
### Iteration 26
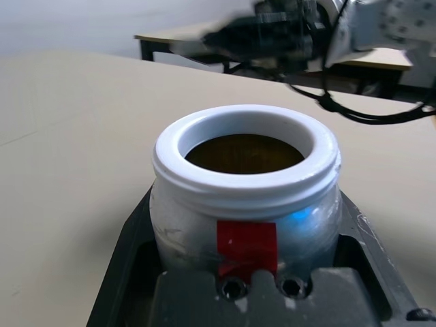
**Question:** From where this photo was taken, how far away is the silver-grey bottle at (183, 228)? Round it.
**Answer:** about 7 cm

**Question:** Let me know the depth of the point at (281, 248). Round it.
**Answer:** about 7 cm


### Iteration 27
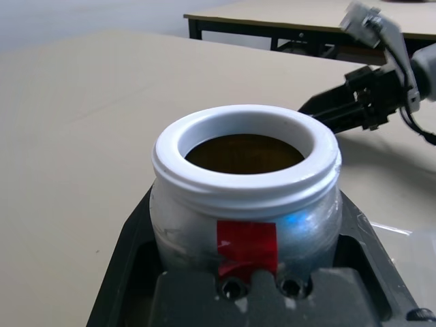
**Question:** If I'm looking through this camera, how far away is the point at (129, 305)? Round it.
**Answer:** about 7 cm

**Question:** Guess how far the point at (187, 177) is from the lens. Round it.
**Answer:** about 7 cm

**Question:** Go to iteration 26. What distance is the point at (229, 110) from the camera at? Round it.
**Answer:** about 10 cm

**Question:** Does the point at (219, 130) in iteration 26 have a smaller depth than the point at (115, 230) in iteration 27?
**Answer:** yes

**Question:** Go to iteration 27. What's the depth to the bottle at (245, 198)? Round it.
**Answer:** about 7 cm

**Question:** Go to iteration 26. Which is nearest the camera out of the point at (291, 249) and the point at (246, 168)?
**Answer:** the point at (291, 249)

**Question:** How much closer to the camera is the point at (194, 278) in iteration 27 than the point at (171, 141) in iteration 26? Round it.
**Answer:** 2 cm

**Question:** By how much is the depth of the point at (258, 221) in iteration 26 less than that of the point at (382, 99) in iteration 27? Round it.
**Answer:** 22 cm

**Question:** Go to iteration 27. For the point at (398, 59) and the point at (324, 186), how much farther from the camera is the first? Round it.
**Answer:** about 20 cm

